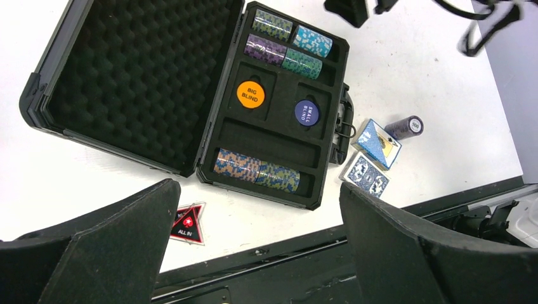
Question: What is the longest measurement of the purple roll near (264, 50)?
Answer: 0.07 m.

